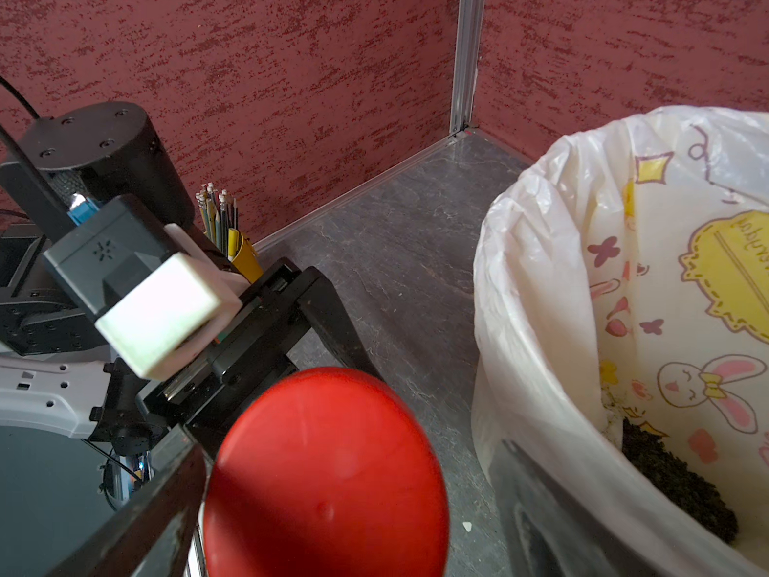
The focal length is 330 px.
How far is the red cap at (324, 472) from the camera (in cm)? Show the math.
Physical size ≈ 5.7 cm
Endpoints: (211, 472), (441, 472)
Apparent size = 441 − 211 = 230 px
Distance = focal length × physical size ÷ apparent size = 330 × 5.7 ÷ 230 = 8.2 cm
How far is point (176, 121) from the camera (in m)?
0.507
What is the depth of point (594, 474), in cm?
14.1
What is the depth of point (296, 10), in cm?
49.6
